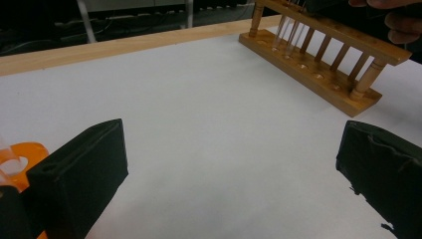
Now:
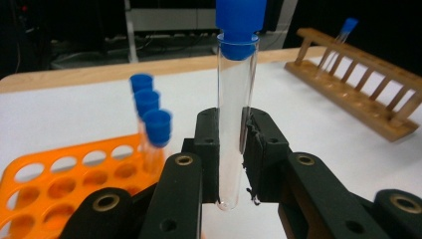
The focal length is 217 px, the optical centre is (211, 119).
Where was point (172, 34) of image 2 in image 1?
[135, 14]
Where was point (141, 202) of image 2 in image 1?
on the gripper
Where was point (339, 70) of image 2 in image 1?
[297, 38]
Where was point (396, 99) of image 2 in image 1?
[357, 67]
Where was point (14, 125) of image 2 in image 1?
out of view
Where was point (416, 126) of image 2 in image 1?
[379, 97]
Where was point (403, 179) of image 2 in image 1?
hidden
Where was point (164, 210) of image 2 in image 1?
on the gripper
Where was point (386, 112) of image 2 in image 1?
[348, 82]
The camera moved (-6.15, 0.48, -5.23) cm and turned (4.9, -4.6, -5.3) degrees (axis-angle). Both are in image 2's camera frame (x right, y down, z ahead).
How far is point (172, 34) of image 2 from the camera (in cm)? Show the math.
Match in image 1: (135, 14)
Lens distortion: small
With the camera's turn undone = (135, 14) rotated by (-4.9, 4.6, 5.3) degrees = (165, 33)
Disparity in x = 165 − 172 = -7 px, too small to triangulate
Estimated depth ≈ 218.1 cm
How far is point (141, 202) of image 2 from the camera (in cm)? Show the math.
Match in image 1: it moves with the camera, so can't triangulate
Estimated depth ≈ 6.7 cm
